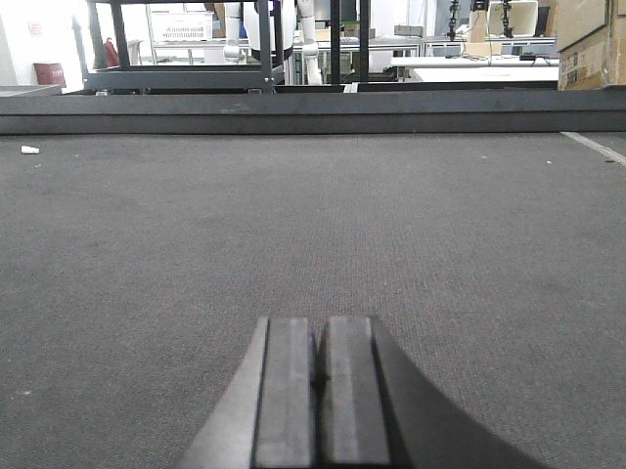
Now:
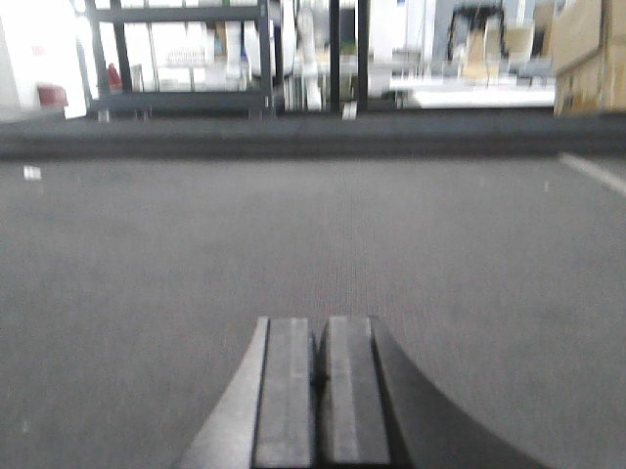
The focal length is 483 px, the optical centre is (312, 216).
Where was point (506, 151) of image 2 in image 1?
[508, 127]
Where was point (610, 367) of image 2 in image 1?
[611, 338]
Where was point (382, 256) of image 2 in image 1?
[383, 230]
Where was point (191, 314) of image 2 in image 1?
[191, 286]
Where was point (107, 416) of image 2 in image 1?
[108, 385]
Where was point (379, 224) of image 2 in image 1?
[379, 199]
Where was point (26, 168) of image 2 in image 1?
[24, 143]
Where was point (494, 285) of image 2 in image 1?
[495, 258]
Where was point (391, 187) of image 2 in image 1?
[392, 162]
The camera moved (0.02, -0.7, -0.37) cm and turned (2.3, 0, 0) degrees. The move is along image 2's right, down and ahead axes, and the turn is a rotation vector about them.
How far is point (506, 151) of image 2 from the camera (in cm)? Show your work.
In image 1: (508, 127)
Lens distortion: small
With the camera's turn undone = (508, 127) rotated by (-2.3, 0, 0) degrees = (507, 147)
Shift in y = 147 - 151 = -4 px, too small to triangulate
Depth by eye ≈ 91.7 cm
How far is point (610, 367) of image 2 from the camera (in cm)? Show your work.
In image 1: (611, 338)
Lens distortion: small
With the camera's turn undone = (611, 338) rotated by (-2.3, 0, 0) degrees = (614, 359)
Shift in y = 359 - 367 = -8 px, too small to triangulate
Depth by eye ≈ 33.8 cm
